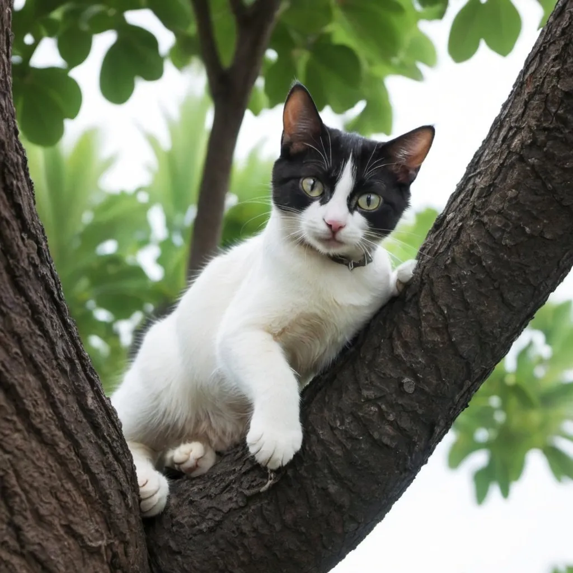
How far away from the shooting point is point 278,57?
2.57 meters

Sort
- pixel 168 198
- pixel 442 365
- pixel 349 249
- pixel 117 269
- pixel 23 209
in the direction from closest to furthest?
pixel 23 209, pixel 442 365, pixel 349 249, pixel 117 269, pixel 168 198

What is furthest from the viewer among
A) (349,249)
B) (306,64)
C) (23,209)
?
(306,64)

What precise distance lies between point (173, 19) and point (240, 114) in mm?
421

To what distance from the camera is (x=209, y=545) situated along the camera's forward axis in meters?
1.68

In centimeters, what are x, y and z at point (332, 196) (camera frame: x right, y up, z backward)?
(13, 26, -190)

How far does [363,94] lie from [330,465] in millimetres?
1556

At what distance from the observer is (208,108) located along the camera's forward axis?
12.3 feet

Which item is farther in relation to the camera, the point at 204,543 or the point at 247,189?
the point at 247,189

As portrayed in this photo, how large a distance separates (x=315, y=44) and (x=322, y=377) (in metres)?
1.31

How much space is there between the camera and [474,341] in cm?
155

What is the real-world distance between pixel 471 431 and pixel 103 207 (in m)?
2.13

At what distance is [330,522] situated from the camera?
1.61 m

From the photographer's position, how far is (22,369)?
1.33m

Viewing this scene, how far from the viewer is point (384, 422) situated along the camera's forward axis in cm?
158

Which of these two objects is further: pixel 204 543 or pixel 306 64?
pixel 306 64

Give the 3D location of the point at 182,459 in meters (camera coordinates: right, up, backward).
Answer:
(-0.29, -0.49, -1.90)

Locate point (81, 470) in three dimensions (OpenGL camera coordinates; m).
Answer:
(-0.44, -0.40, -1.46)

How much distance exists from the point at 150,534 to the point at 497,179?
1.24m

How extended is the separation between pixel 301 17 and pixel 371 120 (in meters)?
0.50

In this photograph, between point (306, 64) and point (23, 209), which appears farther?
point (306, 64)

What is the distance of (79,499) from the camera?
1.45 m

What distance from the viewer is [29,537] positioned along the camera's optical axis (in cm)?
135
